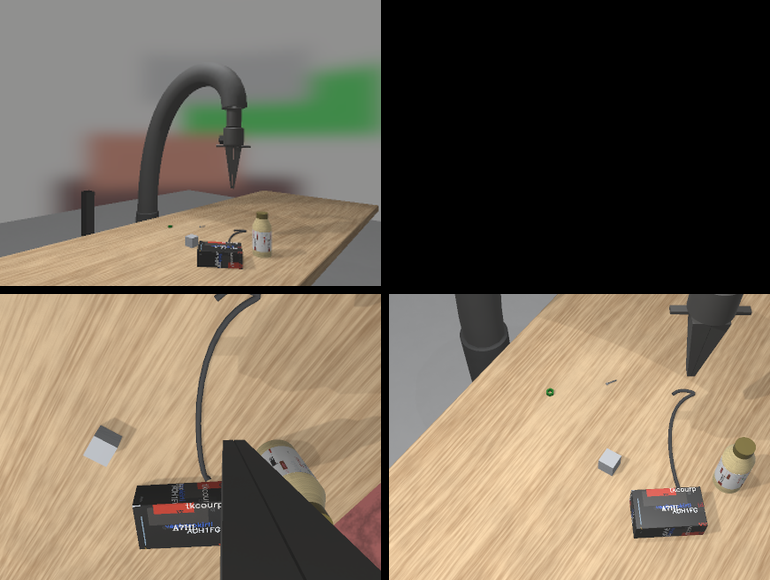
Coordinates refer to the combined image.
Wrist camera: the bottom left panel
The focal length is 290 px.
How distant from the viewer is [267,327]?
0.896 feet

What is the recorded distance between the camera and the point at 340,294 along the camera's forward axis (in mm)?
262

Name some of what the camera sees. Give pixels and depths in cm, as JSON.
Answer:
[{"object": "cube", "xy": [103, 445], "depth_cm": 29.5}, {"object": "box", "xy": [178, 514], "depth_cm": 32.3}]

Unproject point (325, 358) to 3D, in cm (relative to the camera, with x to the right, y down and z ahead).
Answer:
(13.2, -7.8, 28.8)

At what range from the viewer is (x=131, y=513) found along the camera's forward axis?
36.9 cm

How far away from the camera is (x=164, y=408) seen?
0.31m

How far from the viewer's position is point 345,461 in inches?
13.46

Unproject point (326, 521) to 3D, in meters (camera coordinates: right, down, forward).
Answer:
(0.040, 0.024, 0.089)

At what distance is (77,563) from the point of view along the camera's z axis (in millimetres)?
406

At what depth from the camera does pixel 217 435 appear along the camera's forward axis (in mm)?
323

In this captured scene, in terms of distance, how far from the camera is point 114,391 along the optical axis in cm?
29.7
